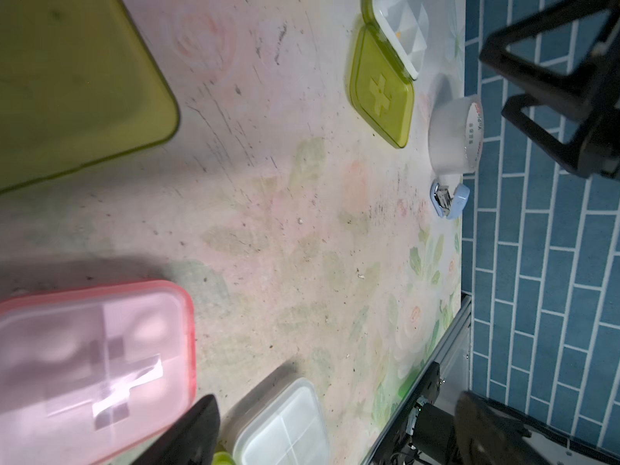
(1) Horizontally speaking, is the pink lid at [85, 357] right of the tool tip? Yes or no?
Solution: no
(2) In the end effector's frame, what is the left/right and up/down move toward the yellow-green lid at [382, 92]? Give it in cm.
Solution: 4.5 right, then 10.1 up
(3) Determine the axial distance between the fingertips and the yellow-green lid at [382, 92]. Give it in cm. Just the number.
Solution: 23.1
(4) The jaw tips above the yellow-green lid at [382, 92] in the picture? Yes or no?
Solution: no
